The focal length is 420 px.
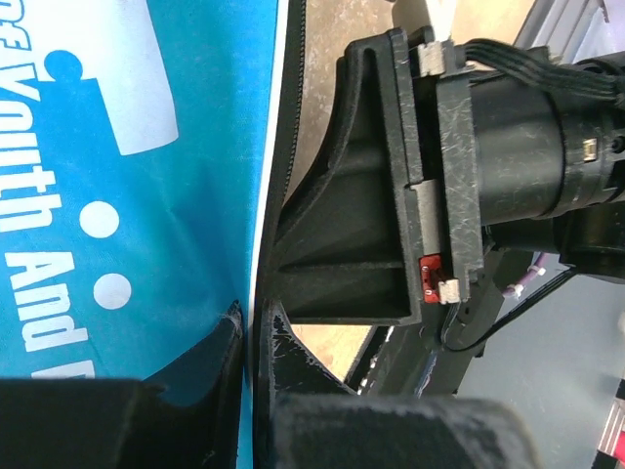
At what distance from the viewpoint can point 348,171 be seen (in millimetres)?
151

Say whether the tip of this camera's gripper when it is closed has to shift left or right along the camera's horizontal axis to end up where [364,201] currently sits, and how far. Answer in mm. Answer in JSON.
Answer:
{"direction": "right", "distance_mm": 37}

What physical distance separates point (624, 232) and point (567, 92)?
16.8 cm

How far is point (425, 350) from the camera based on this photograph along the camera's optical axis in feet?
1.145

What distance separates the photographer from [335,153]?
14.5 centimetres

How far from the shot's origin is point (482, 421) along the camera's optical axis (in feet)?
0.109

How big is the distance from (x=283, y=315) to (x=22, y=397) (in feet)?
0.320

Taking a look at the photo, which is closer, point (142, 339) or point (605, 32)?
point (142, 339)

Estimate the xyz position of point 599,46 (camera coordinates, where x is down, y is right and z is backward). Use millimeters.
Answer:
(-210, 320, -491)

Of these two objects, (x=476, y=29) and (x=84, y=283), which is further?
(x=476, y=29)

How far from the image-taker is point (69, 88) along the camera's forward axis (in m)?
0.162

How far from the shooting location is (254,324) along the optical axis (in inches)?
4.71

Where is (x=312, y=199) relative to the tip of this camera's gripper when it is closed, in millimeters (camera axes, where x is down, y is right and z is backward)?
(-39, 18, -8)

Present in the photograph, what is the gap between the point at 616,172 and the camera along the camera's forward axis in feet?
0.518

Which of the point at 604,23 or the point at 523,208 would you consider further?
the point at 604,23

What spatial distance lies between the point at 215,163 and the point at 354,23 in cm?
16.7

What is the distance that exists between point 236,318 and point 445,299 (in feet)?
0.255

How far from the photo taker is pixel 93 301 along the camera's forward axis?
0.170 m

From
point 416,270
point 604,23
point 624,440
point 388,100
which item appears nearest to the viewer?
point 388,100

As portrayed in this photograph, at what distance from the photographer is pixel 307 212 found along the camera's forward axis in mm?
160

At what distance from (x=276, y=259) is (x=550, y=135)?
0.107 meters

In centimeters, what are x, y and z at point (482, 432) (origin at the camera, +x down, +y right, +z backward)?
(1.5, 1.3, -3.2)

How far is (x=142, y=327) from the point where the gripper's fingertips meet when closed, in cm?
6.3

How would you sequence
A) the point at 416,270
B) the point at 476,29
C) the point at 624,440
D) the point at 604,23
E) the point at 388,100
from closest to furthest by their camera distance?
the point at 388,100 → the point at 416,270 → the point at 476,29 → the point at 604,23 → the point at 624,440

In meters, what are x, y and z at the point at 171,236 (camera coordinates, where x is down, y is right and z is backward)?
(0.001, -0.061, -0.178)

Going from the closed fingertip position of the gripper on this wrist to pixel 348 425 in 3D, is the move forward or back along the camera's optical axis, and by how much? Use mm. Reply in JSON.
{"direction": "back", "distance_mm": 115}

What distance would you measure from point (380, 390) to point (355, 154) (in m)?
0.228
